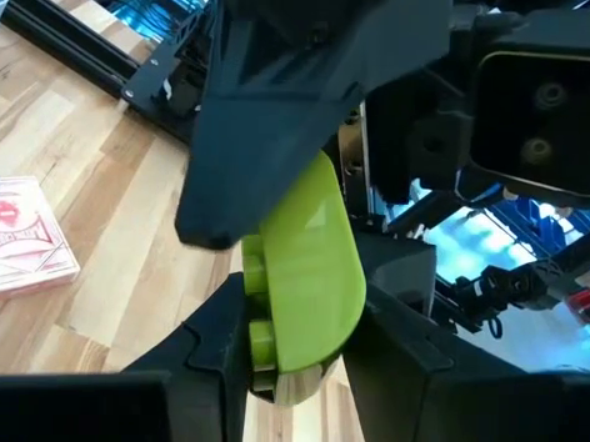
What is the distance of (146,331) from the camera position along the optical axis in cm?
31.8

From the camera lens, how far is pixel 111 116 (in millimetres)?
446

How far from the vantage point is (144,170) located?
43.0cm

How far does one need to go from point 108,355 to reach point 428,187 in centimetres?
25.3

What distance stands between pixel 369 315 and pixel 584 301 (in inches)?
227.23

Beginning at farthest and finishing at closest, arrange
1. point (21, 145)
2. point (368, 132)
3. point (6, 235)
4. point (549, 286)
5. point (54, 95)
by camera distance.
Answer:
1. point (549, 286)
2. point (54, 95)
3. point (21, 145)
4. point (6, 235)
5. point (368, 132)

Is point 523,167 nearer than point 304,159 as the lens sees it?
No

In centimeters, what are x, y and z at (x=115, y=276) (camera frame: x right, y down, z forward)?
(-15.1, 4.7, 32.8)

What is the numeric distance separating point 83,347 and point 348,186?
23.5 cm

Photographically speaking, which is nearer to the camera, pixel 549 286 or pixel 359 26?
pixel 359 26

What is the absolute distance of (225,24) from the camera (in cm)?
10.4

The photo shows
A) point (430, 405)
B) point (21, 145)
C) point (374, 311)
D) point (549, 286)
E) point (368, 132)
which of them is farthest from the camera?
point (549, 286)

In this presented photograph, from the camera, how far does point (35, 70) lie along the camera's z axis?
409 millimetres

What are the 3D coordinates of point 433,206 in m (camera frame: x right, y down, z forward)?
(0.191, -0.020, 0.581)

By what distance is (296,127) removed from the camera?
0.081m

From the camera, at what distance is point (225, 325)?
0.074m

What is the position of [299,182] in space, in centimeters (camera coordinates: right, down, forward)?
(0.1, -0.9, 9.4)

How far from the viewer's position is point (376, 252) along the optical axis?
0.470 ft

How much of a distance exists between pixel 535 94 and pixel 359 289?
94 millimetres

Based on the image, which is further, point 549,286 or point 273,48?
point 549,286

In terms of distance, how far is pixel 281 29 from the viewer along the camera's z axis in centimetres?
9.9

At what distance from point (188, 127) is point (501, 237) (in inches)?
170.66
